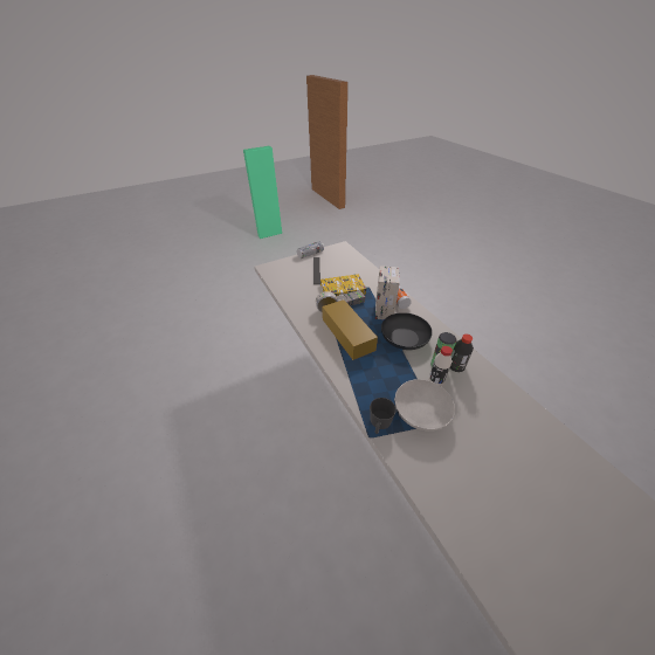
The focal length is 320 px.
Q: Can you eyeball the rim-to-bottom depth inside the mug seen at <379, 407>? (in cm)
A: ~6 cm.
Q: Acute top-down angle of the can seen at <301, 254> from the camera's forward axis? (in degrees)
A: ~57 deg.
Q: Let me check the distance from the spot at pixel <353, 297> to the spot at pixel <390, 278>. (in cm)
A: ~21 cm.
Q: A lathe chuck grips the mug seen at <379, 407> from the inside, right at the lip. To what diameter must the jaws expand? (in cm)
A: ~7 cm.
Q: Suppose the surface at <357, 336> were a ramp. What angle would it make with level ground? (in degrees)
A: ~0 deg.
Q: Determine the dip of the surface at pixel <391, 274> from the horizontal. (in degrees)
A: ~0 deg.
